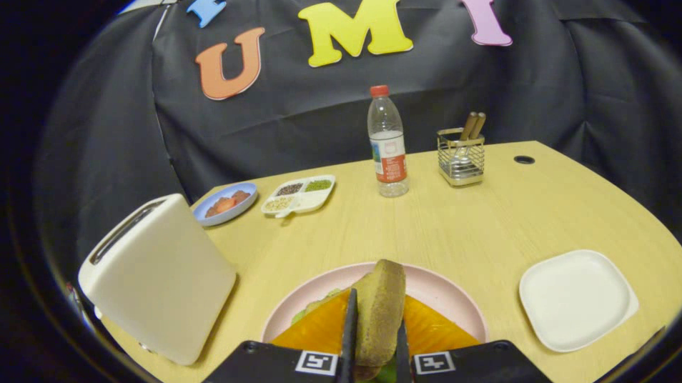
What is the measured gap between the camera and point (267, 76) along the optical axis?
2.224 feet

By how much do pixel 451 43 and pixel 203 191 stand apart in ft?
3.801

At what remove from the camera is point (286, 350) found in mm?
65

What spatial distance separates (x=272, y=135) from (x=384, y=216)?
0.567m

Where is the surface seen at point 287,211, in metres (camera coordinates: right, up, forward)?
(-0.107, -0.044, 0.451)

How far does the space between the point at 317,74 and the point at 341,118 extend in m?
0.196

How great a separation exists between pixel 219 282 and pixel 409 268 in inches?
9.67

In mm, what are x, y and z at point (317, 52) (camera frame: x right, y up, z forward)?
(-105, 527, 631)

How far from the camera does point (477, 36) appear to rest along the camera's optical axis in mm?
491

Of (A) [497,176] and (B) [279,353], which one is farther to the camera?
(A) [497,176]

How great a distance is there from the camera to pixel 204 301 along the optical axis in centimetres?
21.4

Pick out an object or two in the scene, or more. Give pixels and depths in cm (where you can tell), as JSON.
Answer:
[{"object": "pink plate", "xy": [451, 293], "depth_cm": 18.4}, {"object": "toaster", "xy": [157, 279]}, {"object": "bread slice", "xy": [379, 310], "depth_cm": 9.5}]

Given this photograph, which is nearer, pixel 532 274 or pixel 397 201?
pixel 532 274

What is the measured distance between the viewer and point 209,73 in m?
0.671

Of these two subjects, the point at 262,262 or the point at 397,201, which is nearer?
the point at 262,262

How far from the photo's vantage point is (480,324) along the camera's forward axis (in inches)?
5.27

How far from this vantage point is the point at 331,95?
2.268ft

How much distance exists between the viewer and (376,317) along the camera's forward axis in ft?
0.297
